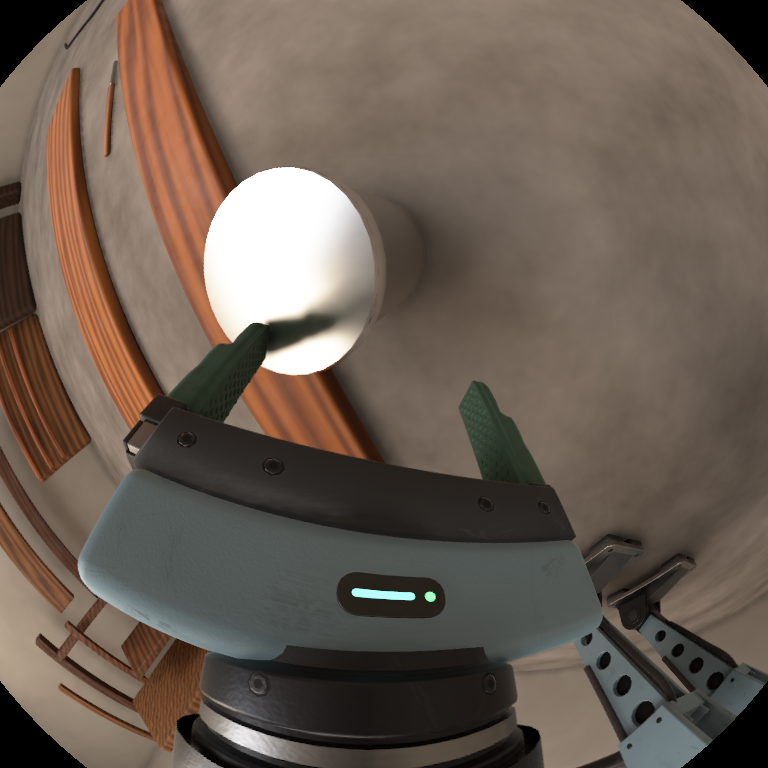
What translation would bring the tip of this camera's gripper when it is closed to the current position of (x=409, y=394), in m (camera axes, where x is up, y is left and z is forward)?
(-0.019, -0.033, 0.139)

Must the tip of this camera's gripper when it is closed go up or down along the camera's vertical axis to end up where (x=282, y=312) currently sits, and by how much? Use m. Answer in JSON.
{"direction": "up", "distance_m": 0.026}

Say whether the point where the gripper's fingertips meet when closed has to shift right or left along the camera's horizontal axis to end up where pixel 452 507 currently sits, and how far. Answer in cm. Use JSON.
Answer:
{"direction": "right", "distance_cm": 2.3}

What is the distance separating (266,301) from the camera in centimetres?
13.2

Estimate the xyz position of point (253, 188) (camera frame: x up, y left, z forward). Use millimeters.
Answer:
(91, 61, 106)

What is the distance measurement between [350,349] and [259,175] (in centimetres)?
9.5

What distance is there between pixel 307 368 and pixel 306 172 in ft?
0.305

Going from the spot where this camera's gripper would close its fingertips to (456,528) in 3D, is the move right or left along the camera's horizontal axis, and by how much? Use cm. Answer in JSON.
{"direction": "right", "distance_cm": 2.3}

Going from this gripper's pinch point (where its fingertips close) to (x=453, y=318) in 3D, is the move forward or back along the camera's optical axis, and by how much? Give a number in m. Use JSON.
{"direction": "forward", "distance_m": 0.090}

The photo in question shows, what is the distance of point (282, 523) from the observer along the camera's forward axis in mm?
46

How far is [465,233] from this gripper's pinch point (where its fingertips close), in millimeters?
143

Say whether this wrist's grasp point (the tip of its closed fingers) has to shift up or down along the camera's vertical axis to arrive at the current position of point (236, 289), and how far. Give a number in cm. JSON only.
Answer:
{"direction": "up", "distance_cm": 4.1}

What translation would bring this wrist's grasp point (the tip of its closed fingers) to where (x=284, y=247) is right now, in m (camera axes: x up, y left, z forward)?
(0.053, 0.037, -0.036)

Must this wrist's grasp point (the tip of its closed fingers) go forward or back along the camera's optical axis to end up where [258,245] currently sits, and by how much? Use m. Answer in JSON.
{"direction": "back", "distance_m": 0.033}

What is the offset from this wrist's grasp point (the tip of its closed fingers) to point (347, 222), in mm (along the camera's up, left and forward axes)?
(56, 7, -49)

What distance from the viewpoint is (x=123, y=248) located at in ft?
1.091

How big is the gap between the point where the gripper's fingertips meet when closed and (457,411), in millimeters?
158

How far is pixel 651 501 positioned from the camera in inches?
9.87

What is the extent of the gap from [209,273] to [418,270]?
142 millimetres

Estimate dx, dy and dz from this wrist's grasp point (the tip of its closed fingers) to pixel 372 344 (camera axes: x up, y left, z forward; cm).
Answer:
(3.0, 0.4, 12.6)
